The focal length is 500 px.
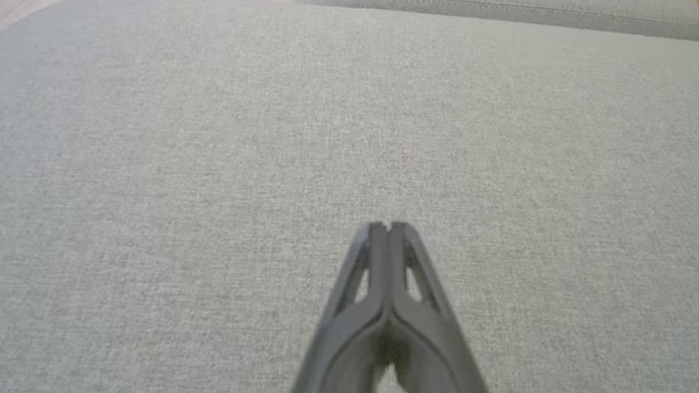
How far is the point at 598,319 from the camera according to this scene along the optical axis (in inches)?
7.96

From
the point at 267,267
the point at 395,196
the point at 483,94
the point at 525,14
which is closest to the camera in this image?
the point at 267,267

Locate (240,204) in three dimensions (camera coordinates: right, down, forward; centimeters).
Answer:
(-5.1, 0.4, 23.9)

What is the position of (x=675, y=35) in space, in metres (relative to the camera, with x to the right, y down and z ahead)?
(0.427, -0.212, 0.613)

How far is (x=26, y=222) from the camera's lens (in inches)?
9.03

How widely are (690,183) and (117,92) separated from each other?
339 mm

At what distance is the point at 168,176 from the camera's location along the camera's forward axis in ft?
0.827

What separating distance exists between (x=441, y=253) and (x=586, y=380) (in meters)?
0.077

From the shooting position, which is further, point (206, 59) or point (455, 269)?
point (206, 59)

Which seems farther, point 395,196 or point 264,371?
point 395,196

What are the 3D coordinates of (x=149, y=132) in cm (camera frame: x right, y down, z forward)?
(-10.8, -3.5, 27.8)

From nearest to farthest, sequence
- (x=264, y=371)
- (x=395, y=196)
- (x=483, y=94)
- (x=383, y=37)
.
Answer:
(x=264, y=371) < (x=395, y=196) < (x=483, y=94) < (x=383, y=37)

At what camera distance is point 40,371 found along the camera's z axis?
18.2 cm

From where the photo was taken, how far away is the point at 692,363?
0.190 meters

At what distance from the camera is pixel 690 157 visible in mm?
279

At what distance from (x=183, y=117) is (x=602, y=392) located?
0.250 meters

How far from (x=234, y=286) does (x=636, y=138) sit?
0.248 metres

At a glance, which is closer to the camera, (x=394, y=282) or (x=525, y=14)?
(x=394, y=282)

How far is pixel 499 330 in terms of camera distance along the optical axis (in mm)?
198

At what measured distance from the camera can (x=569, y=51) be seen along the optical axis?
1.277ft

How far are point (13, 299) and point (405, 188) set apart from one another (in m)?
0.173

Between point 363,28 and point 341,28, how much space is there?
17mm

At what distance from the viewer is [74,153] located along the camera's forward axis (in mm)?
265
